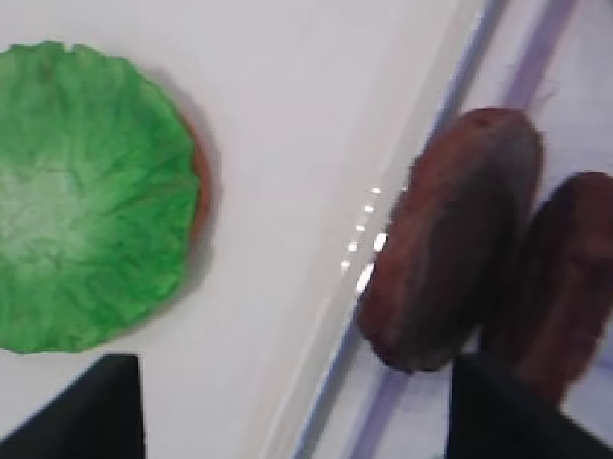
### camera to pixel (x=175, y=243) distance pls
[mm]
Its depth is about 284 millimeters.

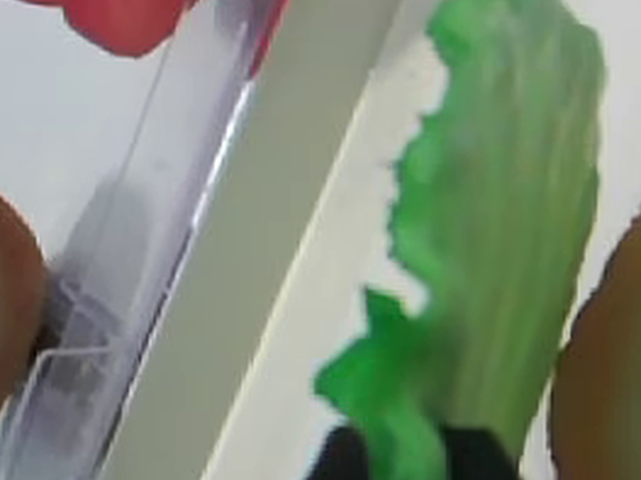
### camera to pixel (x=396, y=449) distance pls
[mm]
Its depth is about 107 millimeters.

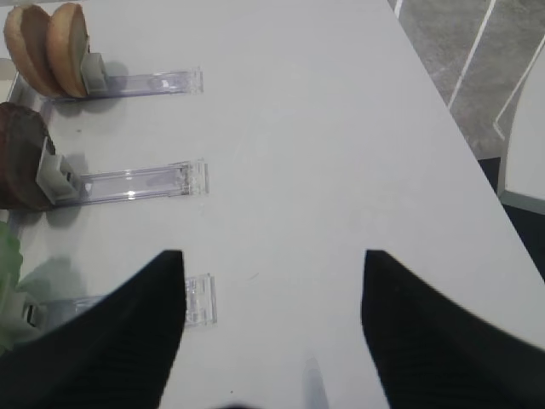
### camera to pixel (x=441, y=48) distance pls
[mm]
Its depth is about 1731 millimeters.

